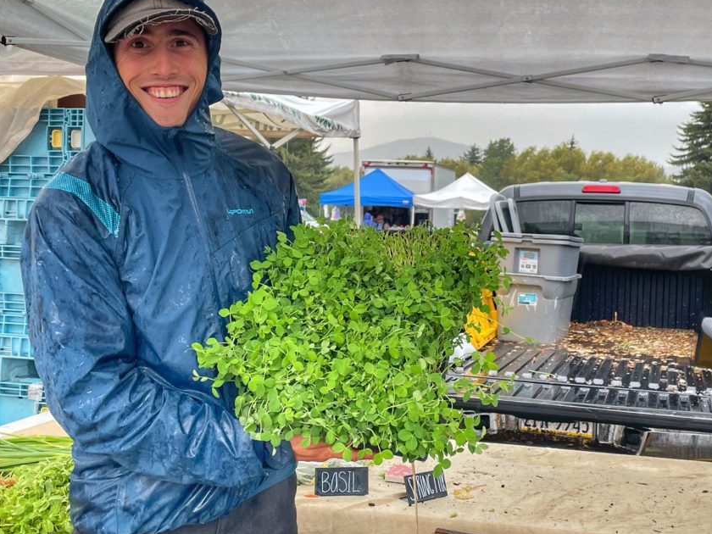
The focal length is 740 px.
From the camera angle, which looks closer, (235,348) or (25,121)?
(235,348)

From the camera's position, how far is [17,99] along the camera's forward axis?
16.5 feet

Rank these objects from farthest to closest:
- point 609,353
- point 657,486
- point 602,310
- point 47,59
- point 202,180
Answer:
point 602,310 > point 609,353 > point 47,59 > point 657,486 > point 202,180

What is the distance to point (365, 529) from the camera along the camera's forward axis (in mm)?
2993

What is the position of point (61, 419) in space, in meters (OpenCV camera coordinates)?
(-0.69, 0.36, 1.72)

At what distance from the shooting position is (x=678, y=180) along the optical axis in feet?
226

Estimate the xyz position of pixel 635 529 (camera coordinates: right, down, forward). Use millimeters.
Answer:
(1059, 995, 2826)

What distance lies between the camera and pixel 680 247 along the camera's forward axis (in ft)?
21.1

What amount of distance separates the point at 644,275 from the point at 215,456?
598 cm

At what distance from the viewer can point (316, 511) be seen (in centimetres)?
302

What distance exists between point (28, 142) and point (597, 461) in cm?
413

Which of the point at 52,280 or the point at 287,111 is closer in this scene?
the point at 52,280

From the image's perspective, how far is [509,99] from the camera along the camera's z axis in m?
4.45

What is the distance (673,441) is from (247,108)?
4899 mm

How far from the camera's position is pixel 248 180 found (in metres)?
2.15

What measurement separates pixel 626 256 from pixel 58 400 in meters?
5.95

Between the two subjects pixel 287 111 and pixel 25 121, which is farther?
pixel 287 111

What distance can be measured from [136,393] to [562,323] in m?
5.11

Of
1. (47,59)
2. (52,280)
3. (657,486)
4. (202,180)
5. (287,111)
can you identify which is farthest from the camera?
(287,111)

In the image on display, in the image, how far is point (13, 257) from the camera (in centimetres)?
500

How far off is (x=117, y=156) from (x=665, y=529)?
2387 mm

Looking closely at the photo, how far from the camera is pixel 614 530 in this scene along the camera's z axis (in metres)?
2.81

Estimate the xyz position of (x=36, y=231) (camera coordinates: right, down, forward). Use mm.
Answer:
(-750, -82, 1722)
